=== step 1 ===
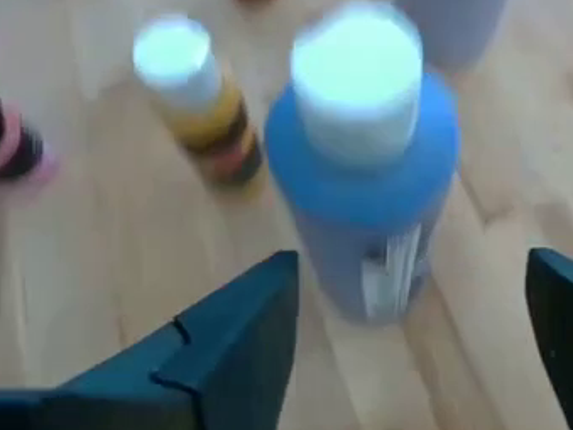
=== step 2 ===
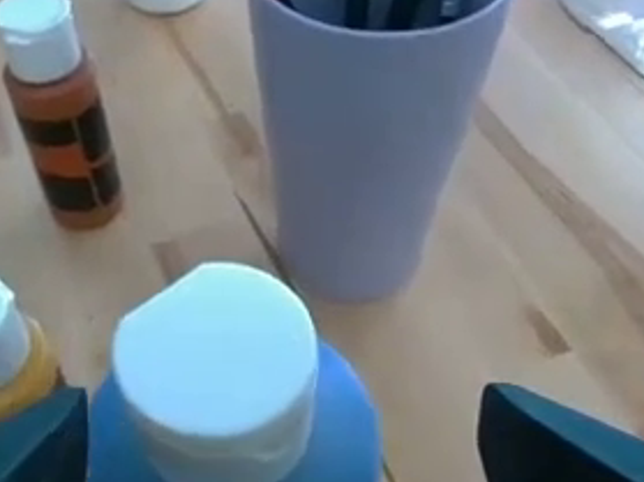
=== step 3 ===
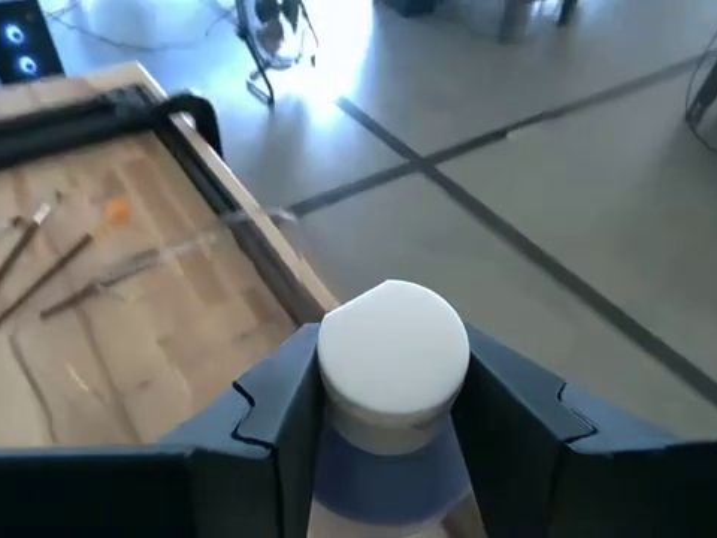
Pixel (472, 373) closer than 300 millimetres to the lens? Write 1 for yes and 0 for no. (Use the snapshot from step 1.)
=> 1
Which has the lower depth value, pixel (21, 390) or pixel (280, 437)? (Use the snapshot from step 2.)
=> pixel (280, 437)
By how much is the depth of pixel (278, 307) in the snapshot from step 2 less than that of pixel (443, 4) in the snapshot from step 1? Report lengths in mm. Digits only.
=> 165
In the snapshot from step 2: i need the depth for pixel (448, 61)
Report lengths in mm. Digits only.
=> 209
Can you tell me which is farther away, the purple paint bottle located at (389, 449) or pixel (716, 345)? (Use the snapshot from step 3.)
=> pixel (716, 345)
